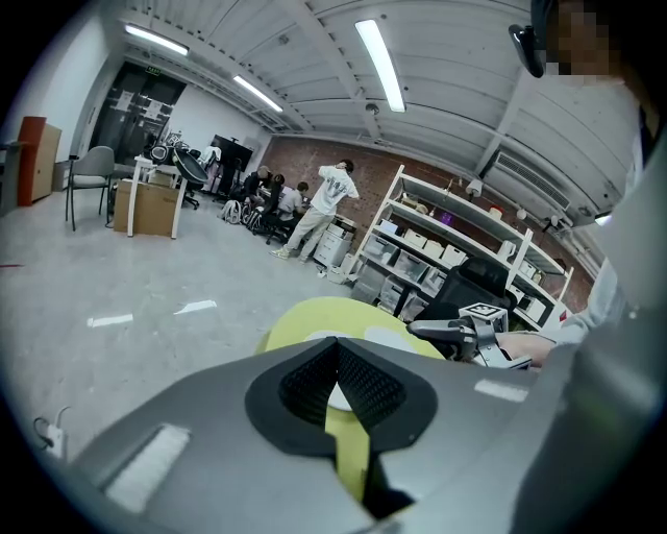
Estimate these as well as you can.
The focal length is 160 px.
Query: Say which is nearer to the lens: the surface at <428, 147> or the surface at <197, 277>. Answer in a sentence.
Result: From the camera's viewpoint, the closer of the surface at <428, 147> and the surface at <197, 277> is the surface at <197, 277>.
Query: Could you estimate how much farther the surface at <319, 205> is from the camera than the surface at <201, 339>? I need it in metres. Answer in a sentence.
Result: From the camera, the surface at <319, 205> is more distant than the surface at <201, 339> by 1.41 meters.
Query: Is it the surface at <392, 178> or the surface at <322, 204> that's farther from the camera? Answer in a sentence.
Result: Between the surface at <322, 204> and the surface at <392, 178>, the one that lies farther from the camera is the surface at <392, 178>.
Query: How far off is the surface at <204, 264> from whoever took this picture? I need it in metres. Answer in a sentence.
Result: From the look of it, the surface at <204, 264> is 1.22 meters from the camera.
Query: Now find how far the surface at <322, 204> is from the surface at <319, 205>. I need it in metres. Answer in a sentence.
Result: The distance from the surface at <319, 205> to the surface at <322, 204> is 0.05 meters.
